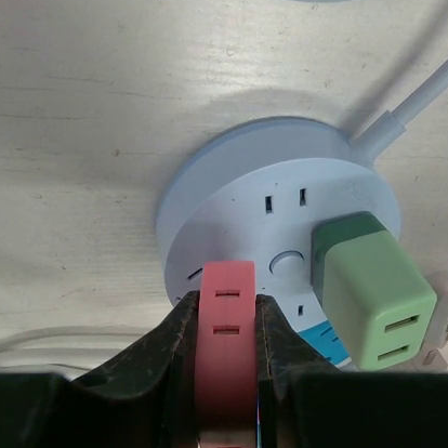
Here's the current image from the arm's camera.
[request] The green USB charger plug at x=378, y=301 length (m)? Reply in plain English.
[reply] close to 0.059 meters
